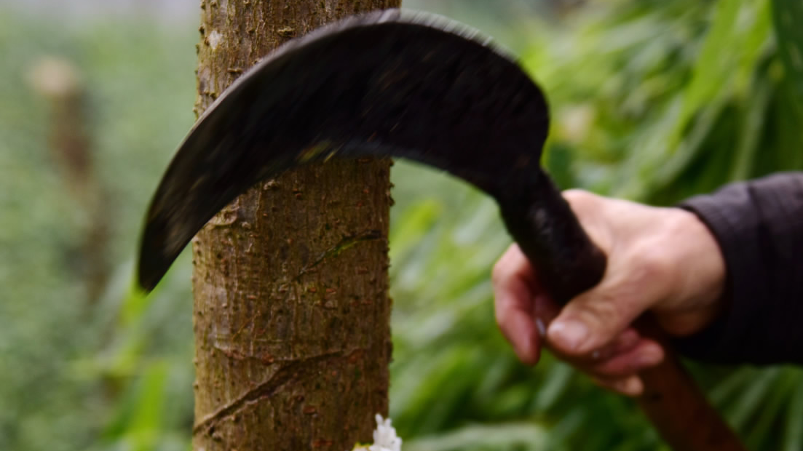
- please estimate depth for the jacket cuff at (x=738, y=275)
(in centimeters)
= 67.3
